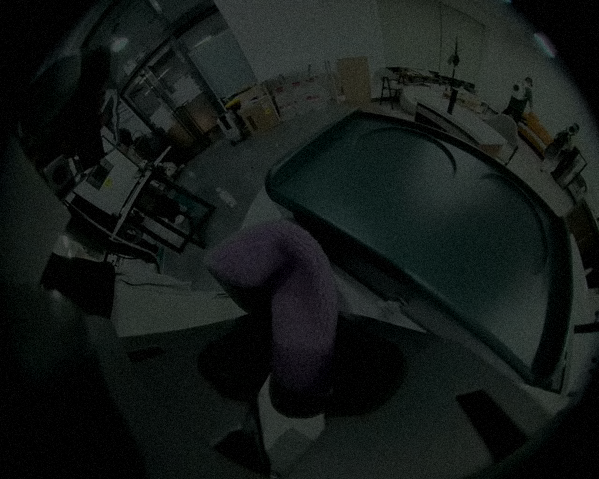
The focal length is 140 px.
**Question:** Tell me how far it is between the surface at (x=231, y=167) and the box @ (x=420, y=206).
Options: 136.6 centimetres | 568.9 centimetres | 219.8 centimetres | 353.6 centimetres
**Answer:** 219.8 centimetres

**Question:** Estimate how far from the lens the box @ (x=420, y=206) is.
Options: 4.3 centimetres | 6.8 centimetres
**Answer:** 6.8 centimetres

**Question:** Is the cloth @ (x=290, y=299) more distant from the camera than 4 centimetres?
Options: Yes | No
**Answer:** Yes

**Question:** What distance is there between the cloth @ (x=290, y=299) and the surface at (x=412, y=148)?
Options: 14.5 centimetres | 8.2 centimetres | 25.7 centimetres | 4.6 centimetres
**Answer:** 14.5 centimetres

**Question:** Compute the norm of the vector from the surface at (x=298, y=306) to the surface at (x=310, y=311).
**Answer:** 0.7 centimetres

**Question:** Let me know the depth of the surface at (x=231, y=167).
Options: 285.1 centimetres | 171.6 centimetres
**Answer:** 171.6 centimetres

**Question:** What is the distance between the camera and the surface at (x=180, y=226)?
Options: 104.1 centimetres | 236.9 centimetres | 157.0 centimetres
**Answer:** 157.0 centimetres

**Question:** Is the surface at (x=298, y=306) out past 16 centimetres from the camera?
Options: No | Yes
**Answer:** No

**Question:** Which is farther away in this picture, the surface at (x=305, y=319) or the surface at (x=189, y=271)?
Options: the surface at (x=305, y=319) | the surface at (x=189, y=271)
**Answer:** the surface at (x=189, y=271)

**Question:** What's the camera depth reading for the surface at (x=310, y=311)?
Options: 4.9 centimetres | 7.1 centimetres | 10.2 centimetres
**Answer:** 7.1 centimetres

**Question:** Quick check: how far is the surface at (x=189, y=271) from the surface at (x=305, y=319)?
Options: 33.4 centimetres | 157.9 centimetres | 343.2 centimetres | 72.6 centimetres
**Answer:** 157.9 centimetres

